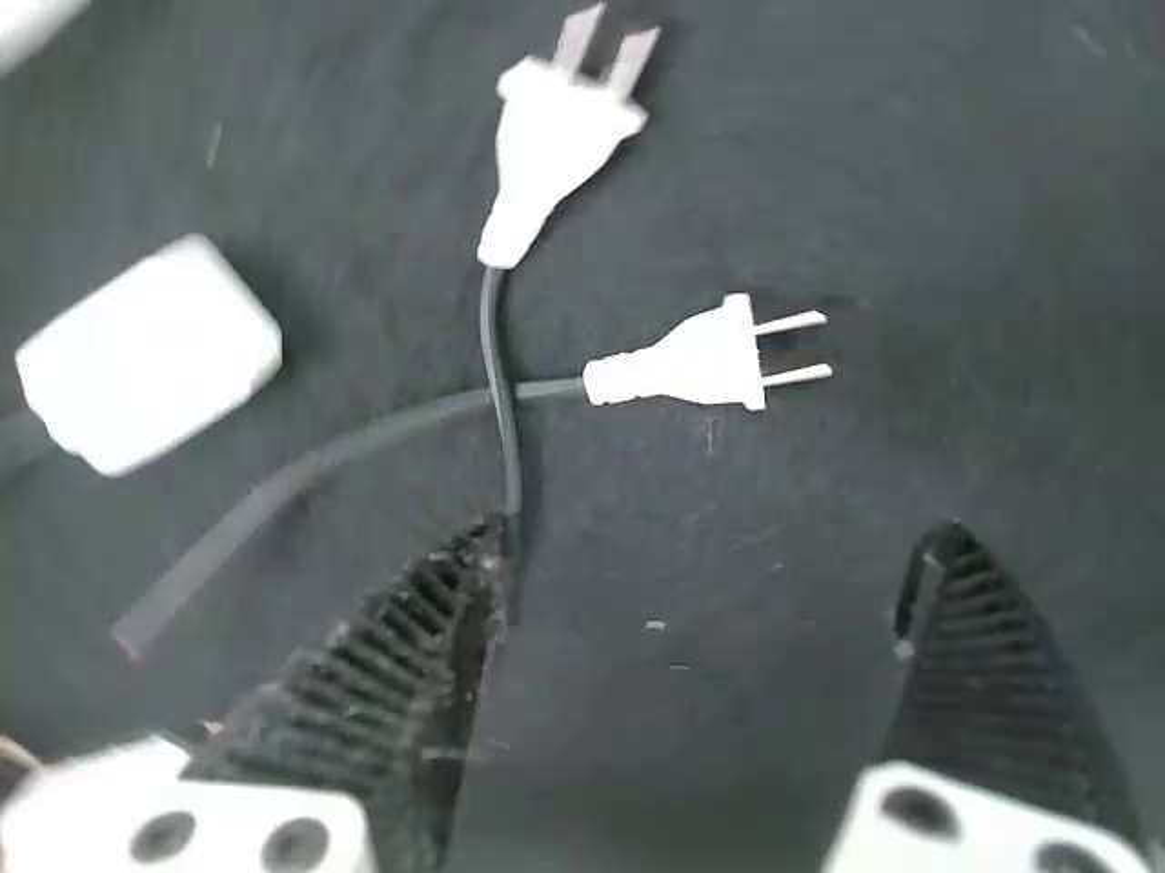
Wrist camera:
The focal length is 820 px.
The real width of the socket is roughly 3.8 cm.
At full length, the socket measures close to 5.4 cm.
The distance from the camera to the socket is 17.2 cm.
